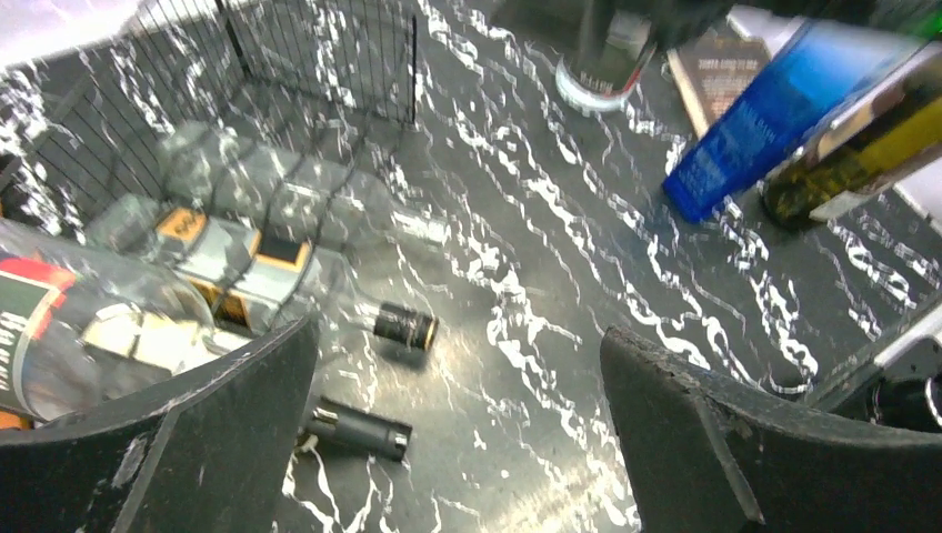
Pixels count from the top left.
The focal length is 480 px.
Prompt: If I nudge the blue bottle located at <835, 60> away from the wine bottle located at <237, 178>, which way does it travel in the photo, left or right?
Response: right

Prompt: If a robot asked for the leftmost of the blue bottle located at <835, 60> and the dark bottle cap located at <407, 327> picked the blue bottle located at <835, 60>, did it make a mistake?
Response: yes

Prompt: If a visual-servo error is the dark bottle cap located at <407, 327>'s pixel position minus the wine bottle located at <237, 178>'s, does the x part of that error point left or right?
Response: right

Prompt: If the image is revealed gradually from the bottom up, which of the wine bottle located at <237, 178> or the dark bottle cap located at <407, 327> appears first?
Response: the dark bottle cap

